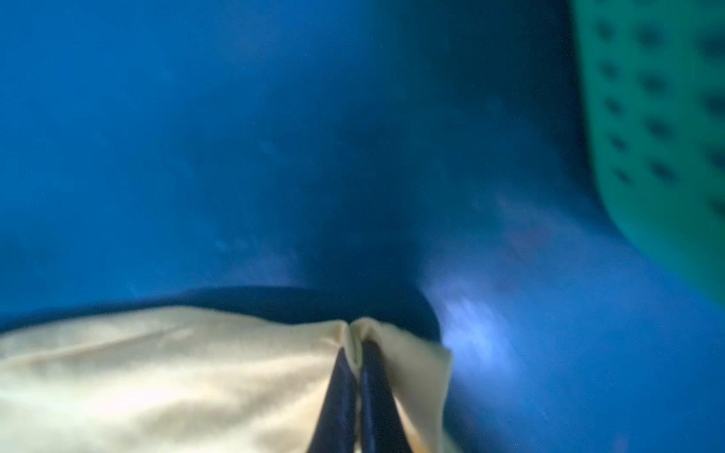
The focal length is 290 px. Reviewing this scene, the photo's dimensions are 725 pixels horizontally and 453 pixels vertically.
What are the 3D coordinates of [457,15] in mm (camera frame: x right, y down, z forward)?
(25, -54, 75)

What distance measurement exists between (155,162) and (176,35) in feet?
0.115

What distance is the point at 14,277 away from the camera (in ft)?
0.304

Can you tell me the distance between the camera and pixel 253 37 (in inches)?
2.96

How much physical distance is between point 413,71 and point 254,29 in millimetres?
46

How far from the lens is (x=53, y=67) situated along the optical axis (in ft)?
0.249

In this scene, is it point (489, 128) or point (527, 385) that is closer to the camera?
point (489, 128)

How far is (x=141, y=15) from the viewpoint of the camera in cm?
7.3

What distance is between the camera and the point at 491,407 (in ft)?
0.353

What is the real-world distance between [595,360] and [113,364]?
16.0 centimetres

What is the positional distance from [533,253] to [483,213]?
2.0 cm

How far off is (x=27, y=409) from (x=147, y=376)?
0.146 ft

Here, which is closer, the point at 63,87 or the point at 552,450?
the point at 63,87

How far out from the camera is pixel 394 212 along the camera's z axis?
0.292ft

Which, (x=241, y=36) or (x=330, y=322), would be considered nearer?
(x=241, y=36)

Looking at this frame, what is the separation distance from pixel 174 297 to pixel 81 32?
7.8 centimetres

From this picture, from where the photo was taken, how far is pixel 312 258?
0.093 m

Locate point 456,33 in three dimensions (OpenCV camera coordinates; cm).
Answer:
(2.5, -4.9, 7.6)

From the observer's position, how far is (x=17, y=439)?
101 mm

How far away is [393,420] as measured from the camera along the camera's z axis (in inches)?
2.70

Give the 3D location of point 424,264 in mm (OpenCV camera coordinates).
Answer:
(19, 11, 94)
